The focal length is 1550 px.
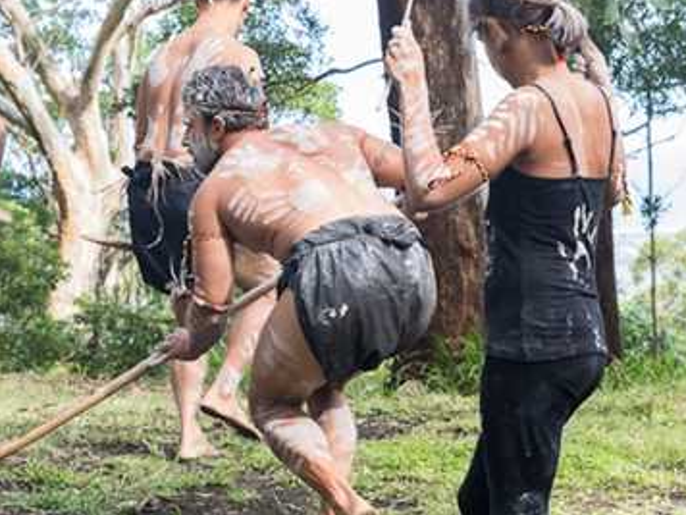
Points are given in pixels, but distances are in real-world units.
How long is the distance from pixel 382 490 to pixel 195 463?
0.99 metres

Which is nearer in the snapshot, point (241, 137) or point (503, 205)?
point (503, 205)

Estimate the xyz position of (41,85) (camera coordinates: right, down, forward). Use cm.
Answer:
(-484, -275, 2468)

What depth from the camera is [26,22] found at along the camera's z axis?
2400 cm

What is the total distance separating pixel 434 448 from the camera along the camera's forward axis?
23.3 ft

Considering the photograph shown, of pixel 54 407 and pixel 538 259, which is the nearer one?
pixel 538 259

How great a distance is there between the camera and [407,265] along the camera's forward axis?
4459mm

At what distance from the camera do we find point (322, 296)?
4.31 metres

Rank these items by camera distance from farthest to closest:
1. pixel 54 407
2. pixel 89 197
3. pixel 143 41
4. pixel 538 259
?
pixel 143 41 → pixel 89 197 → pixel 54 407 → pixel 538 259

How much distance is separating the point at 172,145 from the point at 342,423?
2147mm

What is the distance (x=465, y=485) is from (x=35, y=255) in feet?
42.7

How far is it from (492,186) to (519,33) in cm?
34

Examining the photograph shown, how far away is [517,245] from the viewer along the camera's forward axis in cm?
338

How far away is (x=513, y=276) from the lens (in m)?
3.37

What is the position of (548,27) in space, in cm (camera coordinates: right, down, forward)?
(45, -50, 337)

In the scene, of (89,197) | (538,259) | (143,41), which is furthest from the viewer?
(143,41)

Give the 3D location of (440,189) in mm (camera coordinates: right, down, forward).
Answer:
(201, -140, 3214)

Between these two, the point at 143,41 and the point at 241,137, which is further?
the point at 143,41

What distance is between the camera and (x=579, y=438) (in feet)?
24.0

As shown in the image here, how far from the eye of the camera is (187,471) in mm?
6604

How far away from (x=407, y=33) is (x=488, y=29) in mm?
185

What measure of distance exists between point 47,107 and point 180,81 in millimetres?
17703

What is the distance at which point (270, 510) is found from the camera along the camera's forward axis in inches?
230
